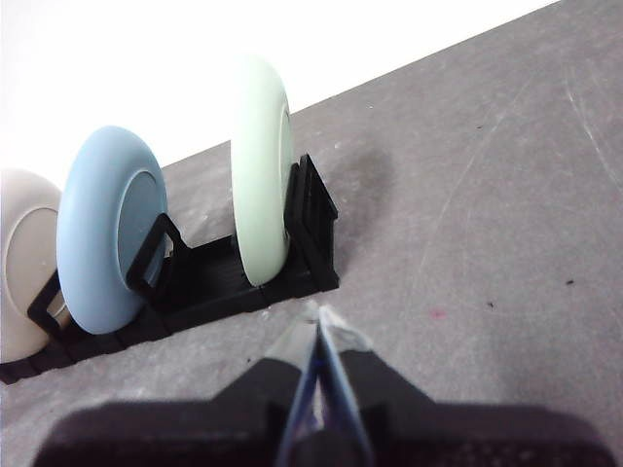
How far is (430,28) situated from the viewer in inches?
27.05

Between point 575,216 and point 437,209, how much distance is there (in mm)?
113

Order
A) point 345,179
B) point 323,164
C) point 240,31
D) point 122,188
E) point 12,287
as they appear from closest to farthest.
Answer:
point 122,188
point 12,287
point 345,179
point 323,164
point 240,31

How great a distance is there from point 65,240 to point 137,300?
4.24 inches

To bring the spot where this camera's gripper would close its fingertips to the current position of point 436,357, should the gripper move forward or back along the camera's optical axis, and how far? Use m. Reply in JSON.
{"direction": "forward", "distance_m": 0.162}

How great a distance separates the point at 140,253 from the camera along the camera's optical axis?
425mm

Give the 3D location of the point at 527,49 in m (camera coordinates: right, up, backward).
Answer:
(0.273, 0.241, -0.580)

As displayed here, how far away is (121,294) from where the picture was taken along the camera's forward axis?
1.289ft

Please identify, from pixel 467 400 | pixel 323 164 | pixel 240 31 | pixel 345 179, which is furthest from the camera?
pixel 240 31

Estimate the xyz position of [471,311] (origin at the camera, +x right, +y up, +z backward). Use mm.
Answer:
(107, -56, -310)

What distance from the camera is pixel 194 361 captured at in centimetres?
39.2

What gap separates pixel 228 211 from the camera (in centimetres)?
59.2

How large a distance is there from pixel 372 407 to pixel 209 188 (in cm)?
63.7

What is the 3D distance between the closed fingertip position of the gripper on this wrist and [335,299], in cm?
24.6

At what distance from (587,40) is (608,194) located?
299 mm

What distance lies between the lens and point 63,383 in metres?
0.448

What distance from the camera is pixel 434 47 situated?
2.307ft

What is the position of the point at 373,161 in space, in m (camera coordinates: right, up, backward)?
(0.065, 0.085, -0.528)

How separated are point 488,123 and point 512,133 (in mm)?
40

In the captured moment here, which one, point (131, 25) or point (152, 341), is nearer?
point (152, 341)

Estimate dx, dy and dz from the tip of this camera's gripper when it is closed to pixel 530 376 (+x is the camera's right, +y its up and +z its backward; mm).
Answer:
(124, -59, -127)

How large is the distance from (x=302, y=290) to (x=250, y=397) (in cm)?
31.5

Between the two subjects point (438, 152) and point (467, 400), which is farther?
point (438, 152)

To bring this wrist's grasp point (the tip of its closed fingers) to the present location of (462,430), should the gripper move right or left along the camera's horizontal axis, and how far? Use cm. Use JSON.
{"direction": "right", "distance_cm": 1.8}

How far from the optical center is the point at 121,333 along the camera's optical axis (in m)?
0.436

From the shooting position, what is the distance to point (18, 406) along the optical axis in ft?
1.482

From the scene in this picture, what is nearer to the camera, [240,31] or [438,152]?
[438,152]
